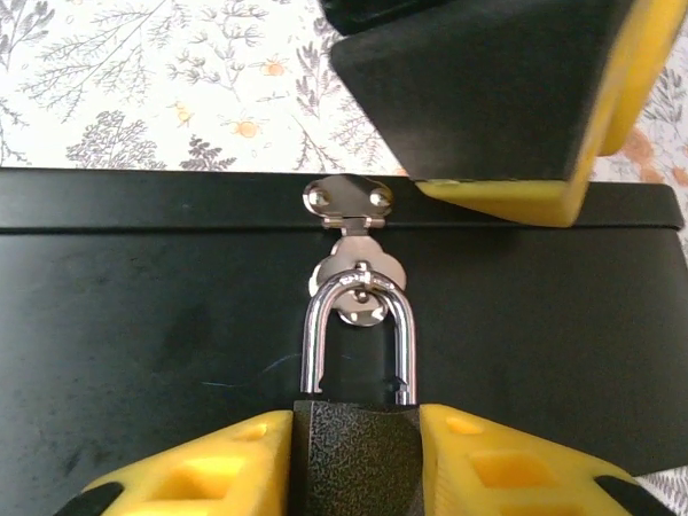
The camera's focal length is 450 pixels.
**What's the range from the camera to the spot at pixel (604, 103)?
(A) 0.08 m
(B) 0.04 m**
(A)

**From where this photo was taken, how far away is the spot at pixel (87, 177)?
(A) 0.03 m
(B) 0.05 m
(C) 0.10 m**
(C)

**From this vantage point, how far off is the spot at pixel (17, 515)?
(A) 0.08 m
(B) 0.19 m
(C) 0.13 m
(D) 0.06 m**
(A)

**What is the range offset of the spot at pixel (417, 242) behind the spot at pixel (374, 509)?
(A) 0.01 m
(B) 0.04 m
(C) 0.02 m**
(B)

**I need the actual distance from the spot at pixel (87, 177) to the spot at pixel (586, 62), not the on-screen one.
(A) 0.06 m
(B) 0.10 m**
(B)

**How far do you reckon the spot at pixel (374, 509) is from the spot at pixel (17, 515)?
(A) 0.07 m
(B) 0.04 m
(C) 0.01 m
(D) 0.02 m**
(A)

